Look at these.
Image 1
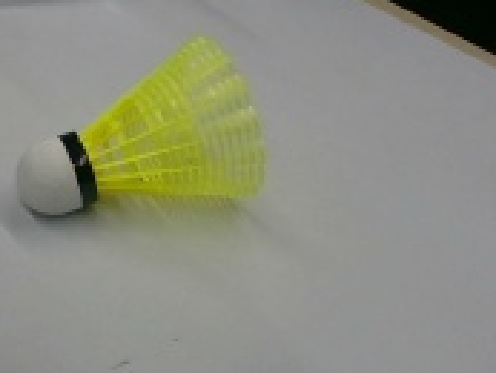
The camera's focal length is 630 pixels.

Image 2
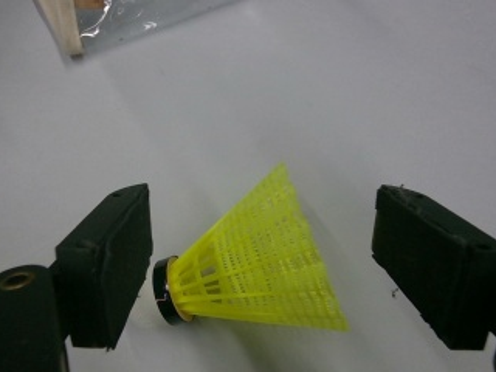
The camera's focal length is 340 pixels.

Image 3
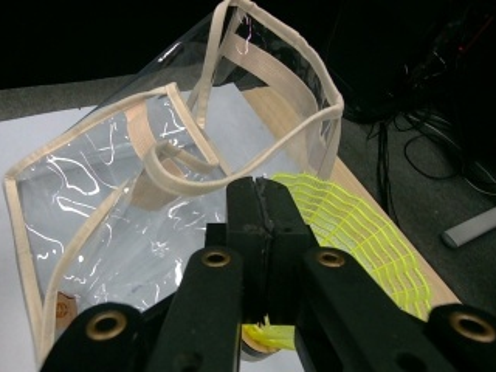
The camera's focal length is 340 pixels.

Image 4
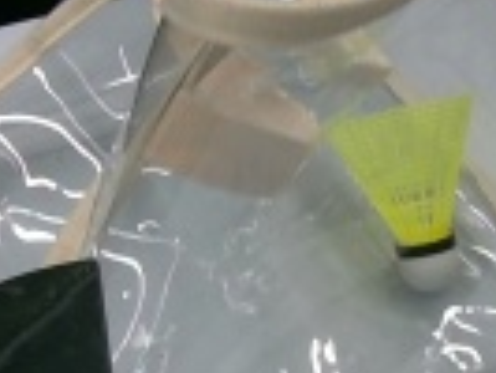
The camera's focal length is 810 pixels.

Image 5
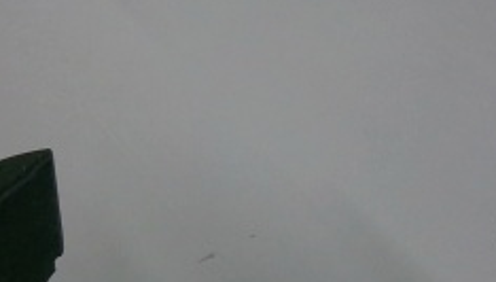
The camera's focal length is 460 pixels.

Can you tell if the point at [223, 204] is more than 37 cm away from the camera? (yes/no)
No
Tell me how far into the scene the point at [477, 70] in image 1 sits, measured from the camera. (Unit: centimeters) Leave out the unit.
44.8
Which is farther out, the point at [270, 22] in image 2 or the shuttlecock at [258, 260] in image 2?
point at [270, 22] in image 2
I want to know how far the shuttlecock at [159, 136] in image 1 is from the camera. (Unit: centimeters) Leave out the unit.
20.9
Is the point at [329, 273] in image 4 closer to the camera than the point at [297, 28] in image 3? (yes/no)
Yes
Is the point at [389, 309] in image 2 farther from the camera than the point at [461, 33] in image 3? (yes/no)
No
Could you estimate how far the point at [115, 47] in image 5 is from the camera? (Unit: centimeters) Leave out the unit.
23.7
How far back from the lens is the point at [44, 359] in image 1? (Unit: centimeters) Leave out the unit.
17.2
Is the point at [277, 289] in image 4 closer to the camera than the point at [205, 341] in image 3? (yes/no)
No
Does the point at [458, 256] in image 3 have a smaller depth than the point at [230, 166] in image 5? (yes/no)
No
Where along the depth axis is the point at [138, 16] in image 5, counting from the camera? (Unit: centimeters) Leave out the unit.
26.0
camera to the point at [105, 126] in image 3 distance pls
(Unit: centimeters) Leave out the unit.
34.5
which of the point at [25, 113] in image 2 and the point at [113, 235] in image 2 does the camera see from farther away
point at [25, 113] in image 2
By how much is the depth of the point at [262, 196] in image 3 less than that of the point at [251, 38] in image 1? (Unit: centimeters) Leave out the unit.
28.1
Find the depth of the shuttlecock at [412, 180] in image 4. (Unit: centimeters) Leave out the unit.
32.4
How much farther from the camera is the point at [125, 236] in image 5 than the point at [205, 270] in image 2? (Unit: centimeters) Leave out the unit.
4.9
